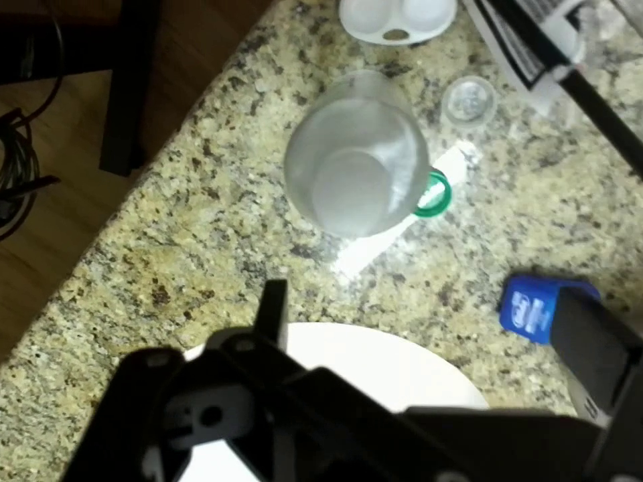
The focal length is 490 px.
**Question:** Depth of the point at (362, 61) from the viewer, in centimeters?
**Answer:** In camera coordinates, the point at (362, 61) has a depth of 28.9 cm.

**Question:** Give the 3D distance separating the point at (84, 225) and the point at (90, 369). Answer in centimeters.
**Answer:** From the point at (84, 225) to the point at (90, 369) it is 107.2 cm.

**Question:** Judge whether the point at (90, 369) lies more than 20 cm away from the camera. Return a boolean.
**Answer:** True

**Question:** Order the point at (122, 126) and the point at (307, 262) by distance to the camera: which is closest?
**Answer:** Depth-wise, of the point at (122, 126) and the point at (307, 262), the nearer is the point at (307, 262).

